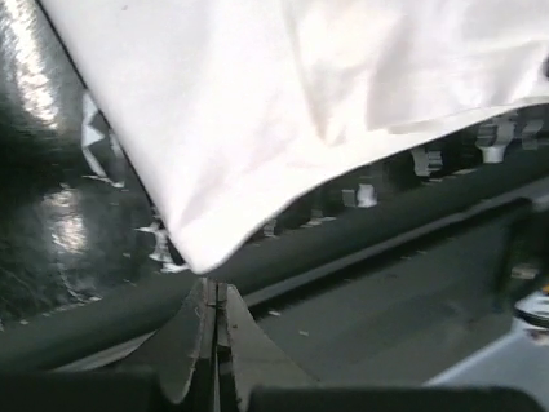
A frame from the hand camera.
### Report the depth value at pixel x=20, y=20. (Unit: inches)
6.0

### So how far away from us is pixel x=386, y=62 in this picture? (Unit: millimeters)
225

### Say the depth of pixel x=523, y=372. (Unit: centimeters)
47.4

